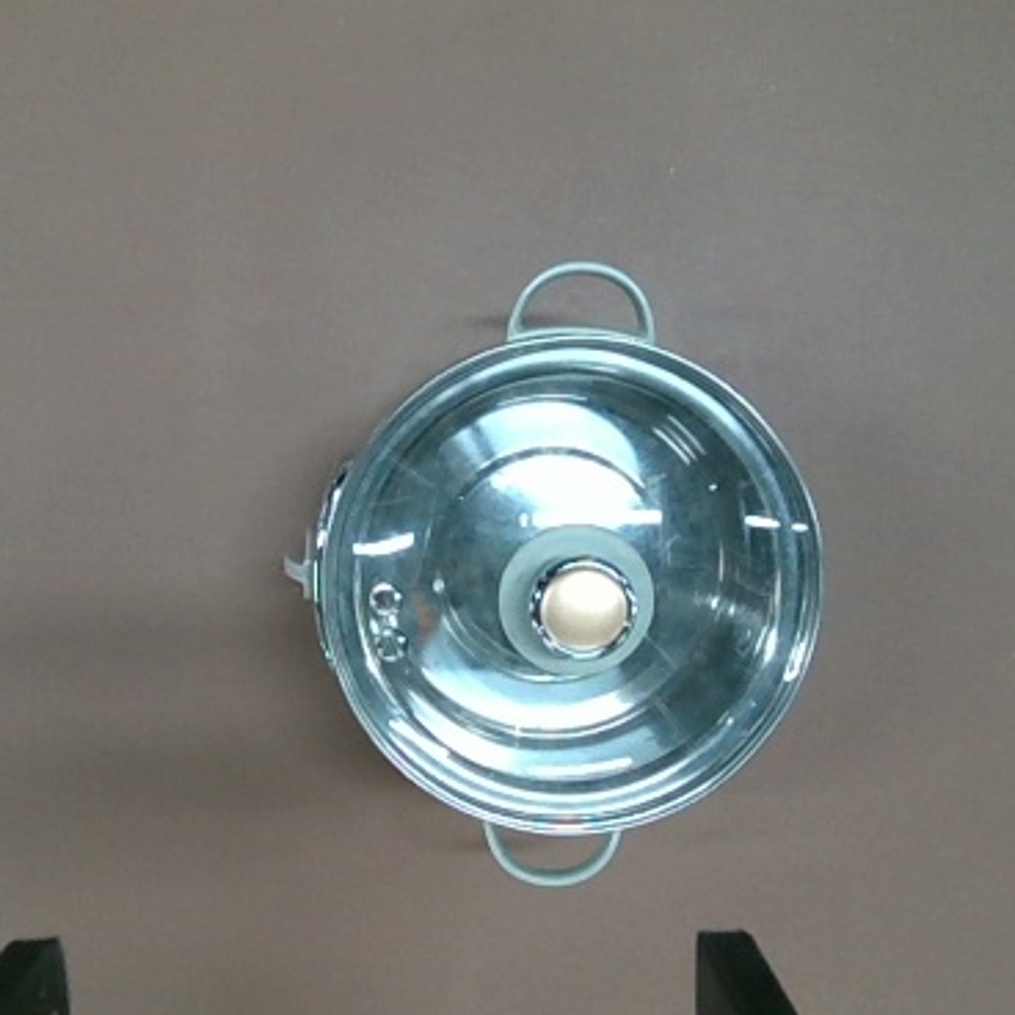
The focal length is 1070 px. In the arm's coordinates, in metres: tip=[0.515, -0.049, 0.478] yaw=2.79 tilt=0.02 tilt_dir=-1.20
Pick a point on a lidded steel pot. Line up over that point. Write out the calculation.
Lidded steel pot: at (569, 608)
Spot straight below the gripper: (439, 596)
Gap right in the picture ≈ 0.059 m
Gap up in the picture ≈ 0.010 m
Picture right, in the arm's axes = (cos(yaw), sin(yaw)) = (cos(2.79), sin(2.79)) = (-0.939, 0.344)
Picture up, in the arm's axes = (-sin(yaw), cos(yaw)) = (-0.344, -0.939)
Move = gap right × picture right + gap up × picture up = 0.059 × (-0.939, 0.344) + 0.010 × (-0.344, -0.939) = (-0.059, 0.011) m
Target = tip + move = (0.515, -0.049) + (-0.059, 0.011) = (0.456, -0.038) m
Distance to move = √((-0.059)² + 0.011²) = 0.060 m
Lined up already (within 0.02 m)? 0.060 ≥ 0.02, so no
